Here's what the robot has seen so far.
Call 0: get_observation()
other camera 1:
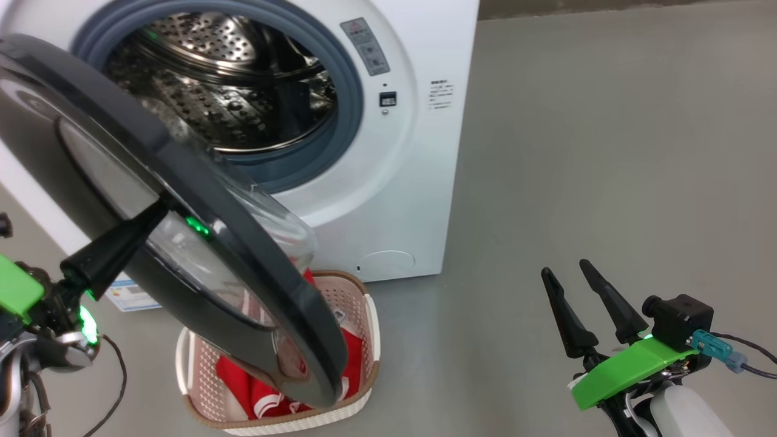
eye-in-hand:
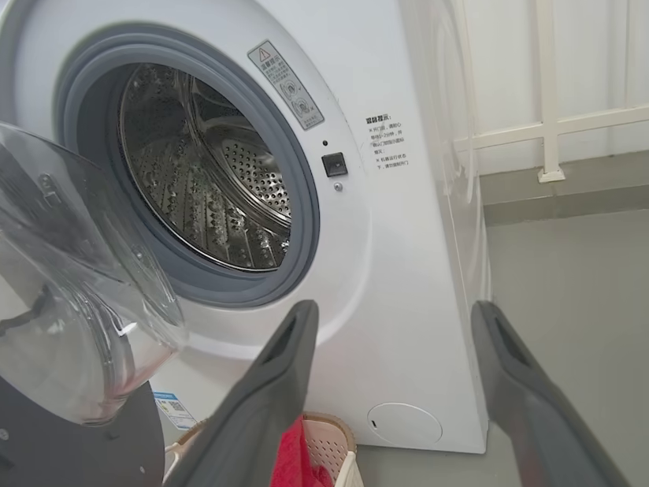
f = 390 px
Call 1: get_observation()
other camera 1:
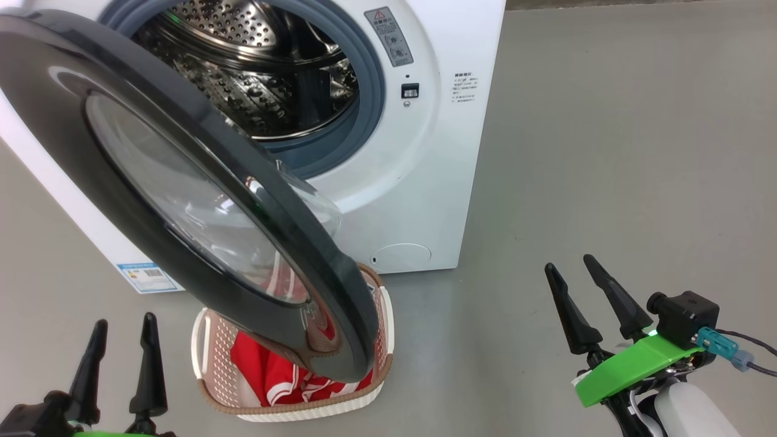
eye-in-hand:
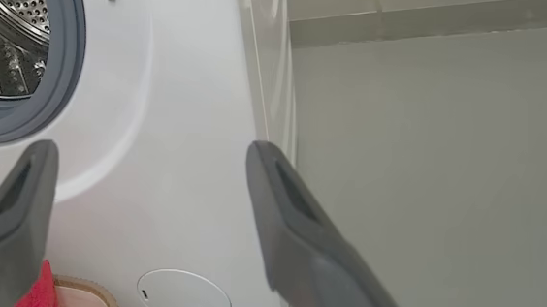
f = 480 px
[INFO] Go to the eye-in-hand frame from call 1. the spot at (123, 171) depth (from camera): 41.8 cm
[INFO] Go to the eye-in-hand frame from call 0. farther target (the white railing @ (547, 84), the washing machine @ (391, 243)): the white railing
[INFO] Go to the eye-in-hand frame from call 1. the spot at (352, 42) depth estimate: 111.7 cm
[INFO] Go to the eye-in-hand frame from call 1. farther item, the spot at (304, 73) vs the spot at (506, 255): the spot at (304, 73)
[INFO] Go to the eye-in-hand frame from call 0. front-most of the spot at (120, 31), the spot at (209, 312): the spot at (120, 31)
